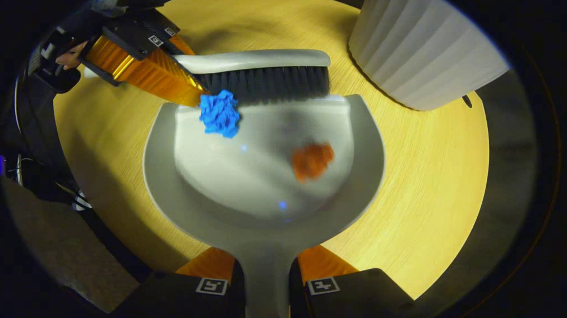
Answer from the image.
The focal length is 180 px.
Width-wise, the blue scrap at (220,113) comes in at 3.8cm.
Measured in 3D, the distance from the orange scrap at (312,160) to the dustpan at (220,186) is 9.0cm.
